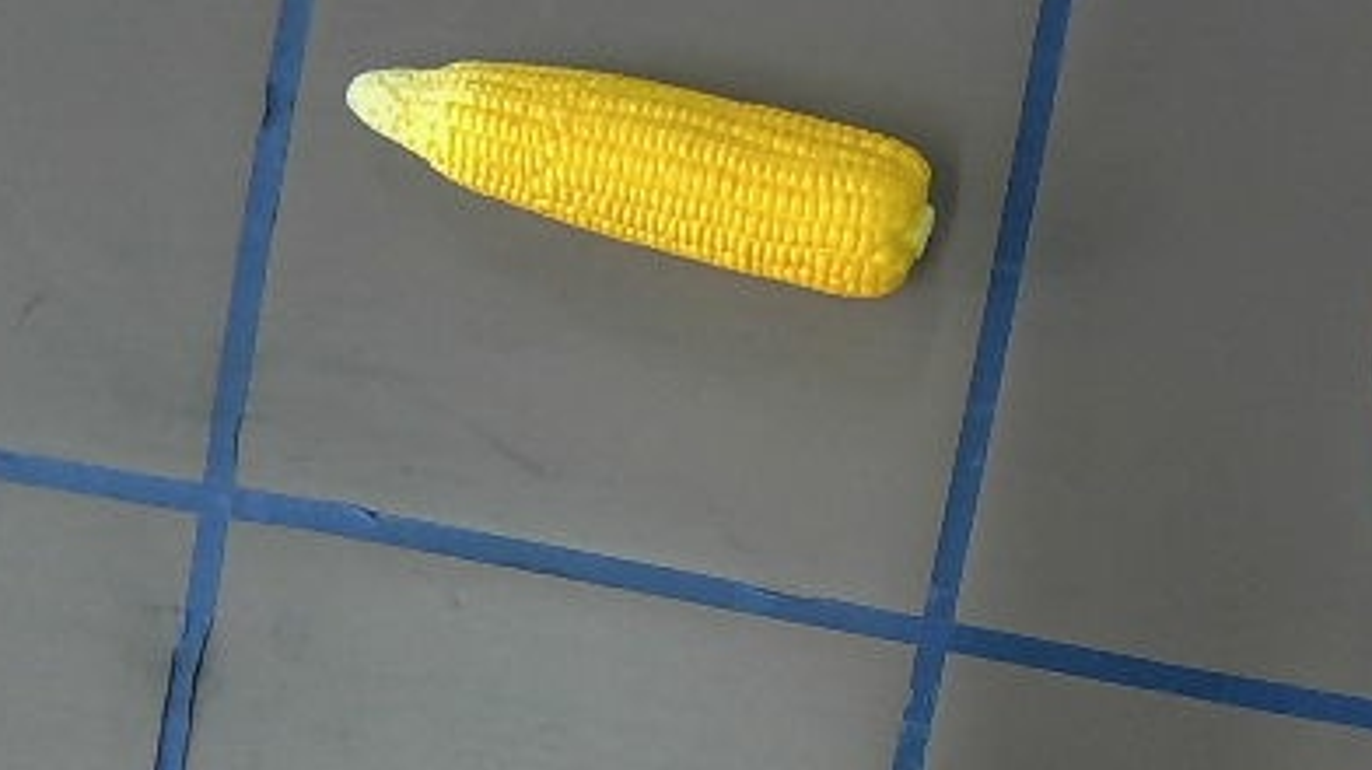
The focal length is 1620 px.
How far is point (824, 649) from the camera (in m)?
0.53
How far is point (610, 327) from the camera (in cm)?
52.8
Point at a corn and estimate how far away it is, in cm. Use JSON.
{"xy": [750, 187], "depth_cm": 48.0}
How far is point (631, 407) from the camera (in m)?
0.53
